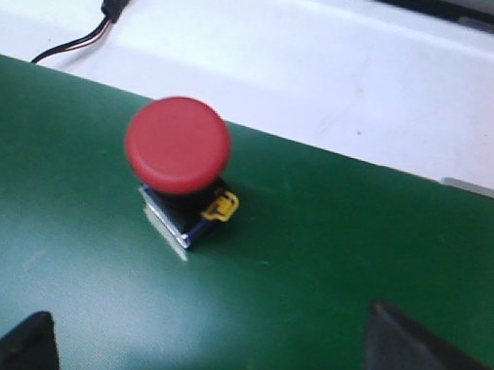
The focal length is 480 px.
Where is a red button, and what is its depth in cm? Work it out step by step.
Location: (178, 147)
Opposite edges: (125, 145), (229, 145)
Size in the image = 229 − 125 = 104 px
True size ≈ 3.6 cm
Distance = focal length × true size / size in the image = 480 × 3.6 / 104 = 16.6 cm
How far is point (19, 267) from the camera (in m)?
0.227
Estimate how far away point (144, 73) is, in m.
0.344
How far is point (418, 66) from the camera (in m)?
0.356
